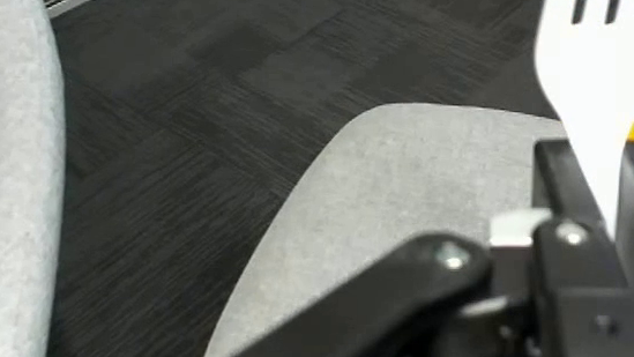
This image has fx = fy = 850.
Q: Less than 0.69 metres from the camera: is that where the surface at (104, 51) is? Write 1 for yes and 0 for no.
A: 0
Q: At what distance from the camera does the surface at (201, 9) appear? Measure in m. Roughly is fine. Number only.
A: 1.8
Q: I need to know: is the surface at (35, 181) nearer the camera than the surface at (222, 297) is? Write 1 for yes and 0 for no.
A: 1
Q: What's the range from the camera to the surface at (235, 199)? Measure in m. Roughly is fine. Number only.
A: 1.4
